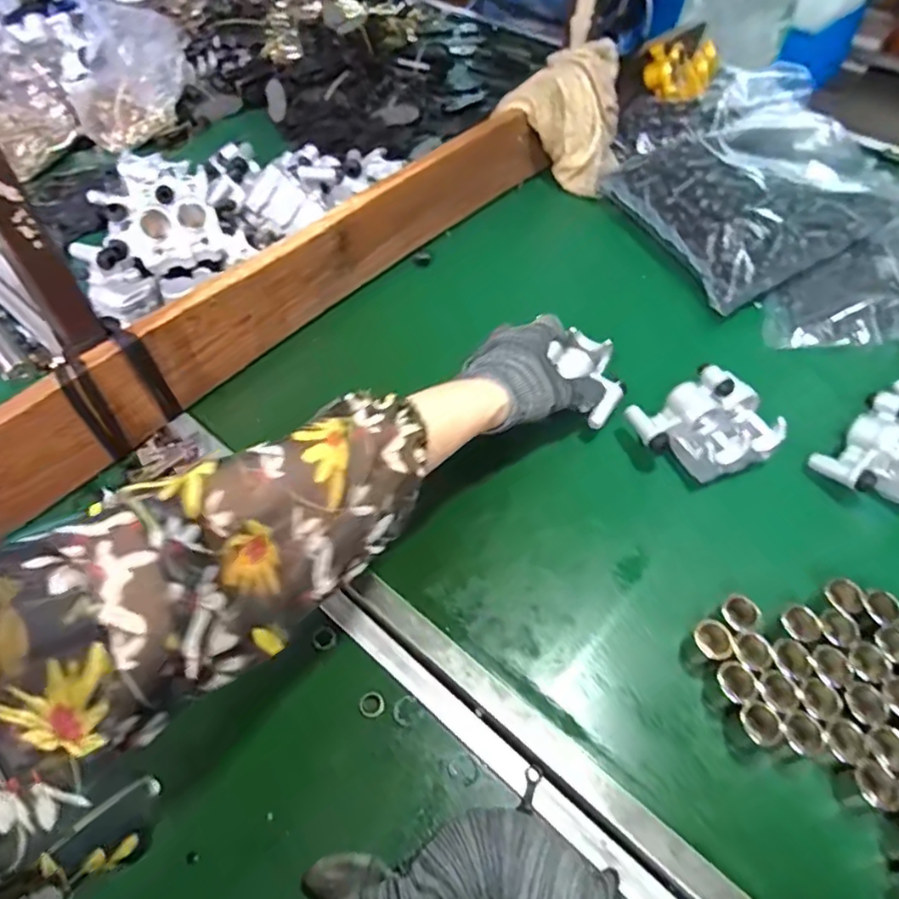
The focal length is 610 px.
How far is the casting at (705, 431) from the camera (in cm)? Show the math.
Edges: (644, 445), (751, 387)
Actual size ≈ 9.9 cm
Apparent size = √((751 − 644)² + (445 − 387)²) = 122 px
Depth = focal length × actual size / apparent size = 610 × 9.9 / 122 = 49.5 cm
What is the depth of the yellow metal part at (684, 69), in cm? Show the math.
Edges: (642, 70), (717, 70)
Actual size ≈ 9.5 cm
Apparent size = 717 − 642 = 75 px
Depth = focal length × actual size / apparent size = 610 × 9.5 / 75 = 77.3 cm
